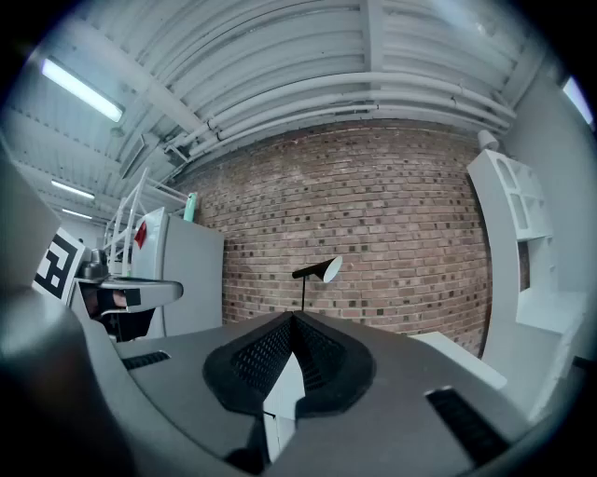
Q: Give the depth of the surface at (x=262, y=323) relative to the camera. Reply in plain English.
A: Depth: 8.8 cm.
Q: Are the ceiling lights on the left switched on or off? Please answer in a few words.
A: They are switched on.
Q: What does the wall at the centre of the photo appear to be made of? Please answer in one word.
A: Brick
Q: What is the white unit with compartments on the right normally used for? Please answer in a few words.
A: Storing or displaying items
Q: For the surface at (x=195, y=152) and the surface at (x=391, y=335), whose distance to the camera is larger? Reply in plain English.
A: I'd go with the surface at (x=195, y=152).
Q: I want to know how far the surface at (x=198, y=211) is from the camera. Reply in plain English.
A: It's about 133.5 cm away.
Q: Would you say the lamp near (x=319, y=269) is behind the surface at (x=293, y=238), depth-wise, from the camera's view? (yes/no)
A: No.
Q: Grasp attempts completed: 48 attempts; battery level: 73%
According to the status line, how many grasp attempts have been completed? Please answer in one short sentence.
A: A total of 48 grasp attempts have been completed.
